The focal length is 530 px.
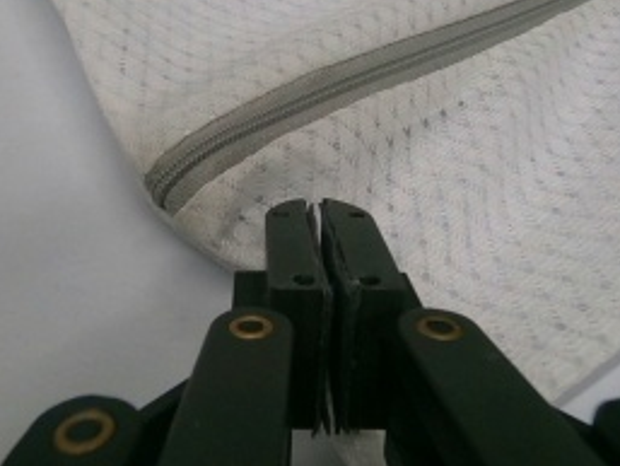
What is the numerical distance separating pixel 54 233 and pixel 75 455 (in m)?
0.078

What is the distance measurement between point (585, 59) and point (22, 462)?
0.546 feet

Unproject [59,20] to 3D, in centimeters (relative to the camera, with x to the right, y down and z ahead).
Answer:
(-7.7, -6.5, 15.2)

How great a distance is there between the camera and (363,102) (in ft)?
0.379

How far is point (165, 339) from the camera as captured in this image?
107mm

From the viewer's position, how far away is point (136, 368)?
104 mm

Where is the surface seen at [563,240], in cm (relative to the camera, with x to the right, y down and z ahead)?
(5.1, 0.1, 11.0)

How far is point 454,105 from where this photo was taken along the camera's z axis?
0.454 feet

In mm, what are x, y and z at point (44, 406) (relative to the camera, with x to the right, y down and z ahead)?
(-52, 34, 99)

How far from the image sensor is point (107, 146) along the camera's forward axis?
0.128m

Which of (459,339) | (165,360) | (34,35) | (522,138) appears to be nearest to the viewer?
(459,339)

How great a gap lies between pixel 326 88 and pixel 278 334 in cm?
6.4

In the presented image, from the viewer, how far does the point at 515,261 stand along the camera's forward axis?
0.351 ft

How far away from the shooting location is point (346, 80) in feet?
0.383

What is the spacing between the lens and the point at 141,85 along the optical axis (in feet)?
0.390

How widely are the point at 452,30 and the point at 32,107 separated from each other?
0.388 feet

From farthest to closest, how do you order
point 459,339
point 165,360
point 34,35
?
point 34,35 → point 165,360 → point 459,339

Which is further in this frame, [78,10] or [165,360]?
[78,10]

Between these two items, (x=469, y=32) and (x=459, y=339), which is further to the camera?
(x=469, y=32)

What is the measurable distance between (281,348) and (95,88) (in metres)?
0.088

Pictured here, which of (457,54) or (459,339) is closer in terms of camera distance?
(459,339)

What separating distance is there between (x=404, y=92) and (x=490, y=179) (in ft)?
0.107

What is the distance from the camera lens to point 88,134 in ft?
0.430
